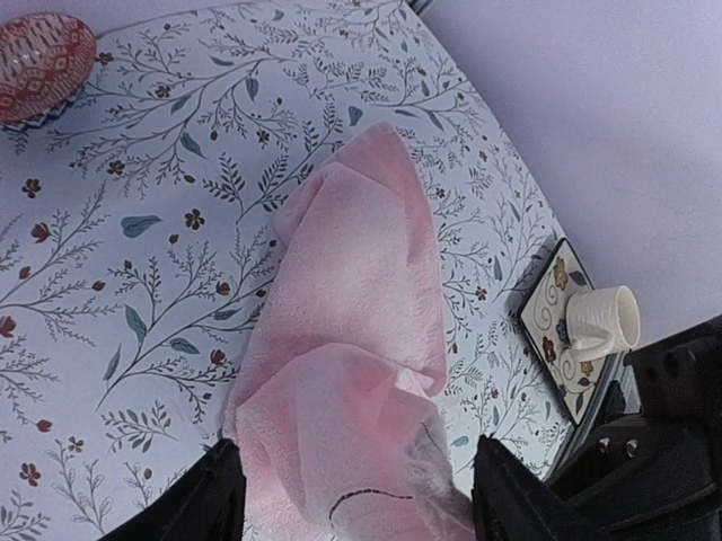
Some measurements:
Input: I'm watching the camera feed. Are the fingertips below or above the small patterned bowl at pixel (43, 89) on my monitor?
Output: below
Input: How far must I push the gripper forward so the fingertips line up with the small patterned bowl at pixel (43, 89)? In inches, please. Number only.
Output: 8.2
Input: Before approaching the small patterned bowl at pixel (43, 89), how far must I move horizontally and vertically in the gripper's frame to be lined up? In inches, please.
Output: 10.7 left, 4.9 up
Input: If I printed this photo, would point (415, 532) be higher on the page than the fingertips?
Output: no
